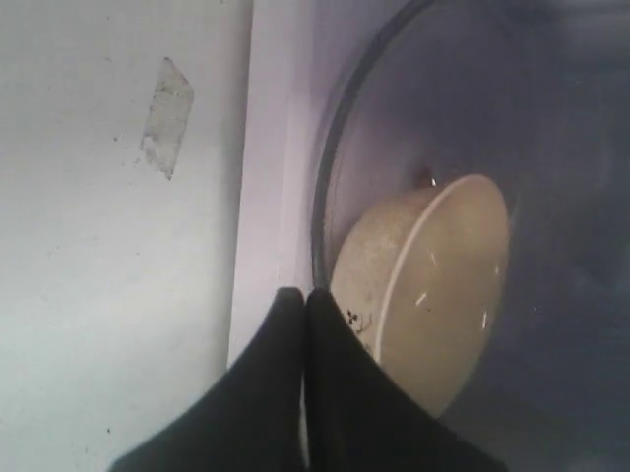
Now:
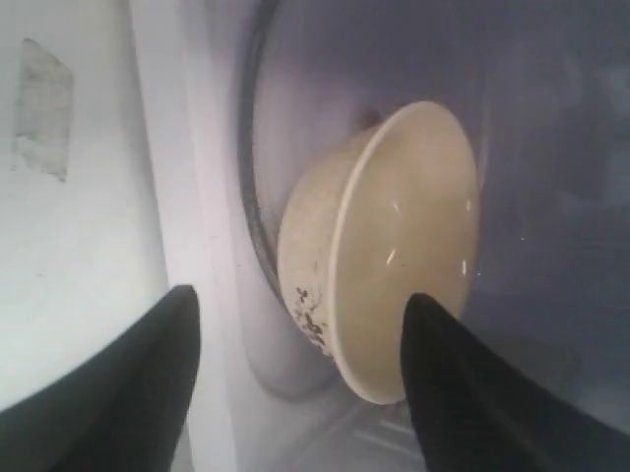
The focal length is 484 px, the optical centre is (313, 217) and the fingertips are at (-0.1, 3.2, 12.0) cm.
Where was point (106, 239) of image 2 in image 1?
[190, 234]
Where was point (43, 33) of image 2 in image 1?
[180, 55]
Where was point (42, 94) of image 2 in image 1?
[168, 105]
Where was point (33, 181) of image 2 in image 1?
[148, 175]
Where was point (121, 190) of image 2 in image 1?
[210, 194]
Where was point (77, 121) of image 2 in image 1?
[189, 131]
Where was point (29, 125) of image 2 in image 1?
[154, 128]
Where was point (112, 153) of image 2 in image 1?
[209, 163]
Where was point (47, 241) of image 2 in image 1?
[147, 226]
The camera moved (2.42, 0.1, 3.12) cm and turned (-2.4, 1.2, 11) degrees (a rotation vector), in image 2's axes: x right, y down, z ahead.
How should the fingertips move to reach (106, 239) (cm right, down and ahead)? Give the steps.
Same point in image 1: (190, 234)
Lens distortion: small
Corrected for the turn = (190, 234) rotated by (2.4, -1.2, -11) degrees = (183, 238)
Disparity in x = 183 - 106 = 77 px
Pixels from centre = 183 - 313 = -130 px
Depth = (focal length * move right - pixels from centre * move ahead) / disparity = (484 * 2.42 - (-130) * 3.12) / 77 = (1171.28 - (-405.6)) / 77 = 1576.88 / 77 = 20.5 cm
Right of the camera = (x - centre x) * depth / focal length = (106 - 313) * 20.5 / 484 = -8.8 cm
Down from the camera = (y - centre y) * depth / focal length = (239 - 217) * 20.5 / 484 = 0.9 cm
From the fingertips = (right, down, depth) - fingertips = (-8.8, 0.9, 20.5) - (-0.1, 3.2, 12.0) = (-8.7, -2.3, 8.5) cm
Between the fingers? no
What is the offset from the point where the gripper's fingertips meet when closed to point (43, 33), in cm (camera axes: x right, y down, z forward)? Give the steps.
Same point in image 1: (180, 55)
Lens distortion: small
Corrected for the turn = (180, 55) rotated by (2.4, -1.2, -11) degrees = (136, 61)
Disparity in x = 136 - 43 = 93 px
Pixels from centre = 136 - 313 = -177 px
Depth = (focal length * move right - pixels from centre * move ahead) / disparity = (484 * 2.42 - (-177) * 3.12) / 93 = (1171.28 - (-552.24)) / 93 = 1723.52 / 93 = 18.5 cm
Right of the camera ~ -10.2 cm
Down from the camera ~ -6.9 cm
From the fingertips = (right, down, depth) - fingertips = (-10.2, -6.9, 18.5) - (-0.1, 3.2, 12.0) = (-10.1, -10.1, 6.5) cm
Between the fingers? no
